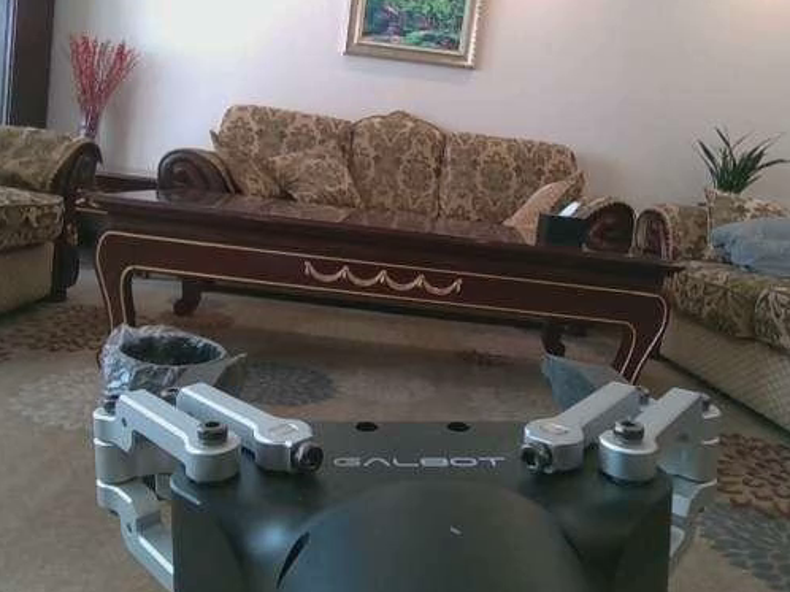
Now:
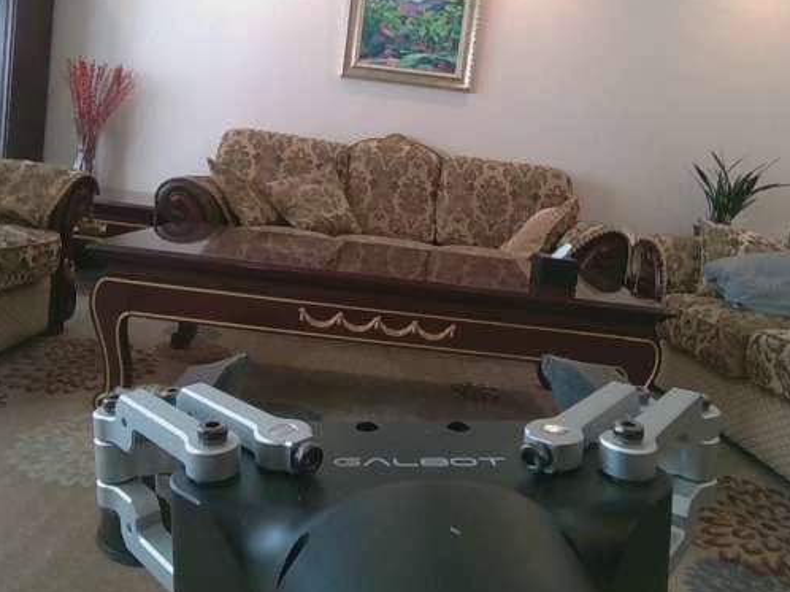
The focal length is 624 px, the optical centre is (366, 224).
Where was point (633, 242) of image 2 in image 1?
[639, 213]
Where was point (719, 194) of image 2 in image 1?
[724, 171]
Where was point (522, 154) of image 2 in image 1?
[526, 131]
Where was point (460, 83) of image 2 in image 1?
[463, 60]
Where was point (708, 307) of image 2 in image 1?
[714, 271]
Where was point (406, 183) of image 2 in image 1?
[410, 159]
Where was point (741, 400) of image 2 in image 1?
[748, 361]
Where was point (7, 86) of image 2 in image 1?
[9, 61]
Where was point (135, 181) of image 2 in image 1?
[137, 158]
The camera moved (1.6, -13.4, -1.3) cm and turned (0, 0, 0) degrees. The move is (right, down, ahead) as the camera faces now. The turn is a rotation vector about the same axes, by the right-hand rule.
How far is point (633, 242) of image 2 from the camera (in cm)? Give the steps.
Match in image 1: (639, 213)
Lens distortion: small
With the camera's turn undone = (639, 213) rotated by (0, 0, 0) degrees = (639, 213)
Disparity in y = 213 - 242 = -29 px
Pixels from centre = 213 - 224 = -11 px
Depth = (focal length · move down - pixels from centre · move ahead) / disparity = (624 · (-13.4) - (-11) · (-1.3)) / (-29) = (-8361.6 - 14.3) / (-29) = -8375.9 / (-29) = 288.8 cm
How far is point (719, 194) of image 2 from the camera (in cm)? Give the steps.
Match in image 1: (724, 171)
Lens distortion: small
With the camera's turn undone = (724, 171) rotated by (0, 0, 0) degrees = (724, 171)
Disparity in y = 171 - 194 = -23 px
Pixels from centre = 171 - 224 = -53 px
Depth = (focal length · move down - pixels from centre · move ahead) / disparity = (624 · (-13.4) - (-53) · (-1.3)) / (-23) = (-8361.6 - 68.9) / (-23) = -8430.5 / (-23) = 366.5 cm
